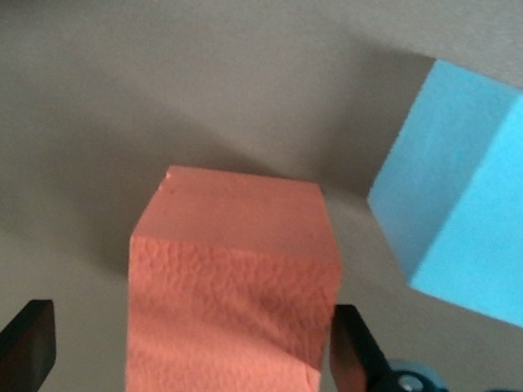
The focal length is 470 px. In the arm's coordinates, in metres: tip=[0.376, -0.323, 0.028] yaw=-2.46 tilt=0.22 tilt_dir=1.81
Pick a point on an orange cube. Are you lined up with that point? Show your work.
Orange cube: pixel (233, 309)
Where the gripper would land: (193, 327)
Error right in the image ~ 0.017 m
Error up in the image ~ 0.027 m
Image right, in the arm's axes = (cos(yaw), sin(yaw)) = (cos(-2.46), sin(-2.46)) = (-0.777, -0.630)
Image up, in the arm's axes = (-sin(yaw), cos(yaw)) = (0.630, -0.777)
Move = error right * image right + error up * image up = 0.017 * (-0.777, -0.630) + 0.027 * (0.630, -0.777) = (0.004, -0.032) m
New position = tip + move = (0.376, -0.323) + (0.004, -0.032) = (0.380, -0.355) m
Length of the move = sqrt(0.004**2 + (-0.032)**2) = 0.032 m
Lined up (within 0.02 m)? 0.032 >= 0.02, so no
